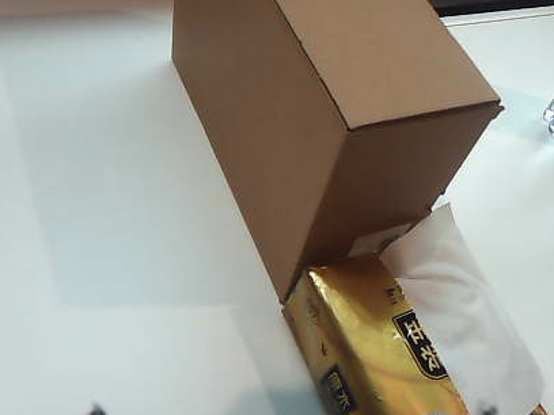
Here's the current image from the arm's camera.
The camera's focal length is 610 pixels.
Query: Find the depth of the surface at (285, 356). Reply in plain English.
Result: 0.385 m or so.
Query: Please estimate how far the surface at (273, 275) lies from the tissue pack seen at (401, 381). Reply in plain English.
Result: ~0.116 m
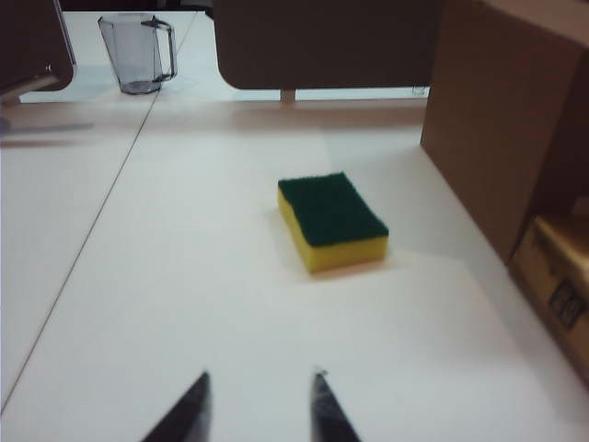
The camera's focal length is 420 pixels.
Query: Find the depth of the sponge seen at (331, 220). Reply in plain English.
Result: 0.351 m or so.
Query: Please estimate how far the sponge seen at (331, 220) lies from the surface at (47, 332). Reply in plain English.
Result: ~0.222 m
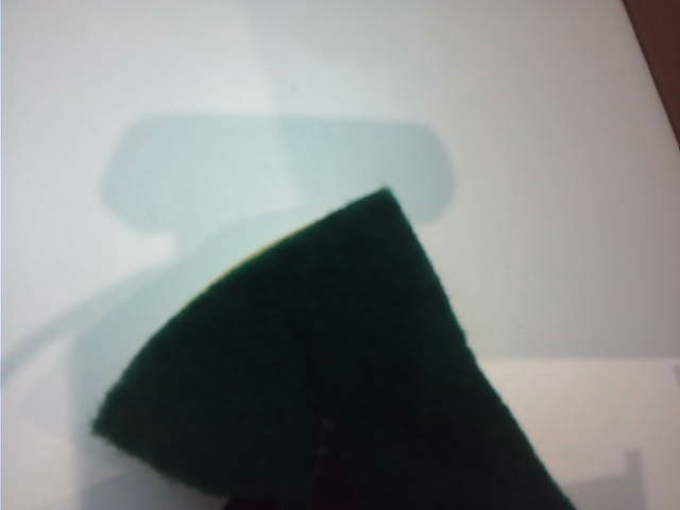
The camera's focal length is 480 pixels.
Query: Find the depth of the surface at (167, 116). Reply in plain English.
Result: 0.107 m or so.
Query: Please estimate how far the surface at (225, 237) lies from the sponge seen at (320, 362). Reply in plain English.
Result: ~0.041 m
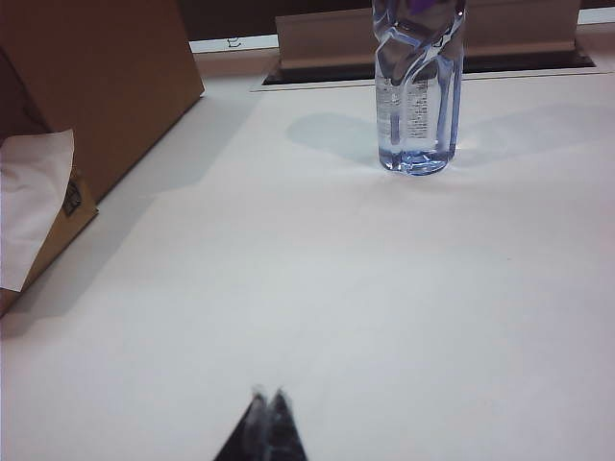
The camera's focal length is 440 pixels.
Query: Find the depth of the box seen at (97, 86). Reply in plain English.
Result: 0.373 m or so.
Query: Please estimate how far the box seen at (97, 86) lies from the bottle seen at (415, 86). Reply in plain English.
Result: ~0.264 m
